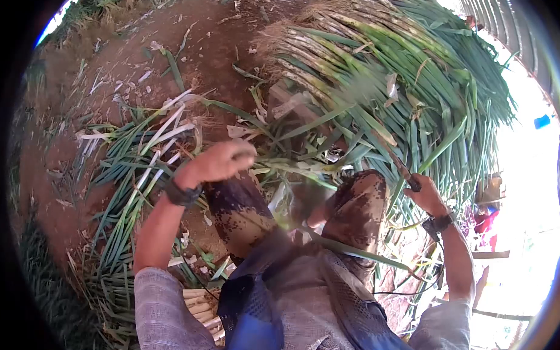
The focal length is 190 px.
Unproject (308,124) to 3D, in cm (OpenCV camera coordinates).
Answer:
(10.1, -17.6, 63.2)

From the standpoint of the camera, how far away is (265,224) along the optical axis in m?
0.429

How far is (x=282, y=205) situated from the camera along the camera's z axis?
0.850m

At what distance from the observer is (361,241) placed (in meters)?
0.427

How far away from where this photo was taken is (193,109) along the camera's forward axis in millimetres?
854

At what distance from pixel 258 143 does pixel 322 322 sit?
0.819m

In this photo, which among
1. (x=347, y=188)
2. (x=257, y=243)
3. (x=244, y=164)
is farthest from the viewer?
(x=347, y=188)

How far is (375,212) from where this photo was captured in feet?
1.380

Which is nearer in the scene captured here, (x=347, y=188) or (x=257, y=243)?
(x=257, y=243)

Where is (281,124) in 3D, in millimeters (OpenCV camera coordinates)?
(4, -249, 891)

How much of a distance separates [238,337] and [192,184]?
0.259 m

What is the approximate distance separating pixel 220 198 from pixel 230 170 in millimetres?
68

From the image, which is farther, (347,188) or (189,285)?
(189,285)

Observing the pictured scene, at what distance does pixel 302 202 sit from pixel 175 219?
659 millimetres

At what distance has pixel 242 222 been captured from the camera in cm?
38.4

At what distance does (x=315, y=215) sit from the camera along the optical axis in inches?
34.04

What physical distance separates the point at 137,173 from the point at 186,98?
47.3 cm

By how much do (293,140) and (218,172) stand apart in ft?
2.207

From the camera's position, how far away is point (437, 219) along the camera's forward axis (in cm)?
31.3

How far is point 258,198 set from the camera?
16.18 inches

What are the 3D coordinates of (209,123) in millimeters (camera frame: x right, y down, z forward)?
(-361, -258, 868)

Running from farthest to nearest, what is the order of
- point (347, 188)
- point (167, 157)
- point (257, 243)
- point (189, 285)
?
1. point (167, 157)
2. point (189, 285)
3. point (347, 188)
4. point (257, 243)
